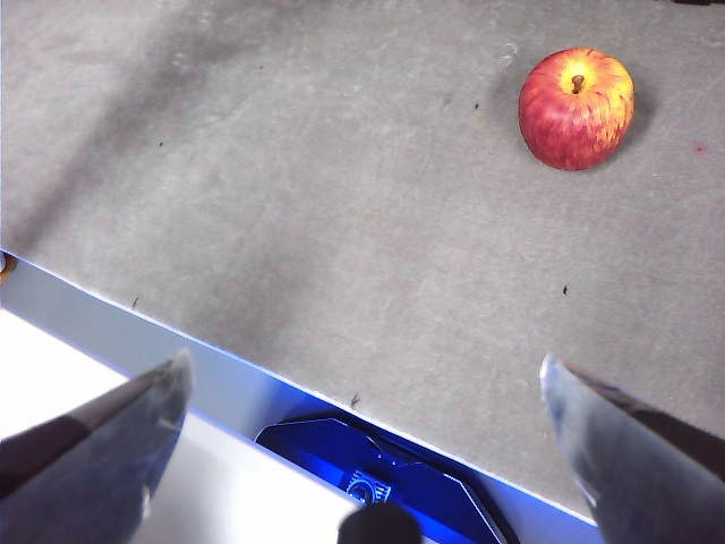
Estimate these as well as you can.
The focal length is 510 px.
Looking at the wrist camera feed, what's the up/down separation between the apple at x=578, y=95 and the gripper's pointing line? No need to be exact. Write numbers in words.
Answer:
fifty-eight millimetres up
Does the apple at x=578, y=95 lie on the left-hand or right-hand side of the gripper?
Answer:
right
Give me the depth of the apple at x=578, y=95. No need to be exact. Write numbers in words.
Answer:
three hundred thirteen millimetres
